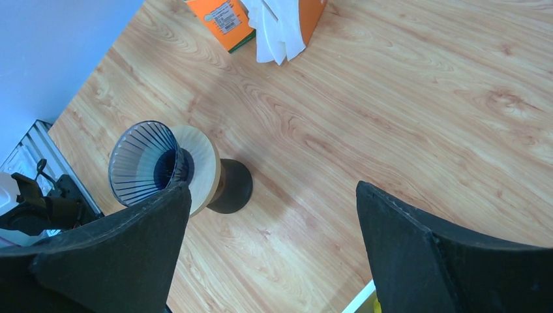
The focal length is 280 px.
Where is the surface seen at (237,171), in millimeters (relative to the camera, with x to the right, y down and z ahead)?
(-57, 26, 440)

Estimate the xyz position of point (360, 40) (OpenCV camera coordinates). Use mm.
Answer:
(141, -186, 453)

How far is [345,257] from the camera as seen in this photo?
38.5cm

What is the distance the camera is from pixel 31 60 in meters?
0.626

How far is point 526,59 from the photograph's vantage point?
36.5cm

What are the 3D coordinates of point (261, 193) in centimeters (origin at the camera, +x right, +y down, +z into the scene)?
(-1.9, 6.2, 45.0)

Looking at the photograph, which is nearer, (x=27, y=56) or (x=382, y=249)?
(x=382, y=249)

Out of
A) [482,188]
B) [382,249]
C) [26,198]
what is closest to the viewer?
[382,249]

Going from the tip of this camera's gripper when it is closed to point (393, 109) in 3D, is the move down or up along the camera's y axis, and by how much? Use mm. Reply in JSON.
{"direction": "up", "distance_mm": 85}

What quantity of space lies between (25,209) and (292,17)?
531mm

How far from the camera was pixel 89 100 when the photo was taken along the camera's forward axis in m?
0.661

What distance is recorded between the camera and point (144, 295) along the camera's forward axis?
0.098 m

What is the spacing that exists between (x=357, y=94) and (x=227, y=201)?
10.17 inches

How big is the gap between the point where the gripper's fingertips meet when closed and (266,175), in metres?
0.307

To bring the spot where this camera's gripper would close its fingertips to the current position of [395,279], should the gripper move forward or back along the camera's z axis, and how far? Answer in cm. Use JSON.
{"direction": "back", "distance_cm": 4.9}

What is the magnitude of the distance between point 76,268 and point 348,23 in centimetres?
50.5

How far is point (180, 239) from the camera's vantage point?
136mm

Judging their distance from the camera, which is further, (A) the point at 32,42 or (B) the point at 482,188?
(A) the point at 32,42

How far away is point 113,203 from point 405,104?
0.562 metres

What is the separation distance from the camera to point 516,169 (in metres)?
0.341

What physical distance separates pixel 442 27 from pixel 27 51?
2.685 ft

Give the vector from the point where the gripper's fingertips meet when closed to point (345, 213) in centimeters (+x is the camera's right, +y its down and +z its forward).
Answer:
(10.9, 6.6, 24.9)

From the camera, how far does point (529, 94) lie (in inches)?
13.94

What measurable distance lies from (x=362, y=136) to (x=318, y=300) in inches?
9.46

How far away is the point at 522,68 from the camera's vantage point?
36.4 cm

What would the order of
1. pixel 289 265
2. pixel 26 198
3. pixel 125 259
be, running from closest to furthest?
pixel 125 259 → pixel 289 265 → pixel 26 198
